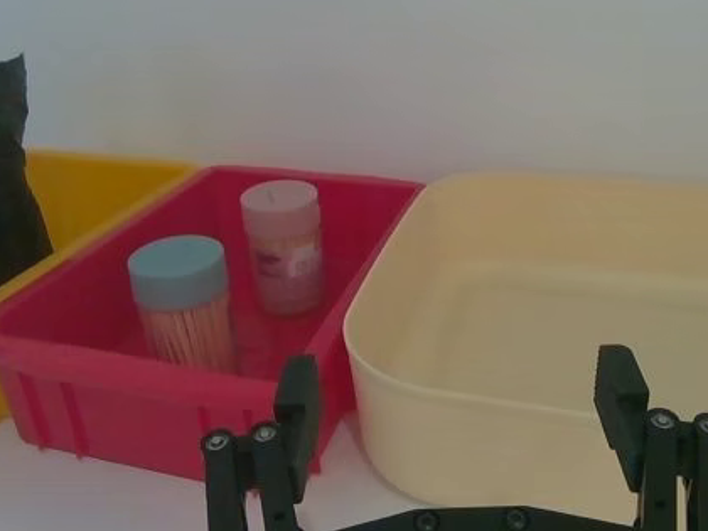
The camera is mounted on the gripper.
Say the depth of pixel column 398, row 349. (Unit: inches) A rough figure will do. 17in.
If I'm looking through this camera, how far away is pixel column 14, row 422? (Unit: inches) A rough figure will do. 15in.
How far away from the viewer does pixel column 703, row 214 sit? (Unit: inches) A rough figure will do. 18in.
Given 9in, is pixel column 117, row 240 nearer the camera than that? Nope.
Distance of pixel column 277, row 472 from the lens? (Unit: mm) 145mm.
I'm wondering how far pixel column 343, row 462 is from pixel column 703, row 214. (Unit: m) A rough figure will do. 0.30m.
